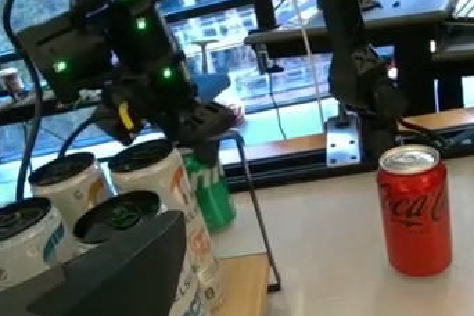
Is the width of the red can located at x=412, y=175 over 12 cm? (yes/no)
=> No
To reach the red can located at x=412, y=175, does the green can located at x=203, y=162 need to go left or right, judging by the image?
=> Right
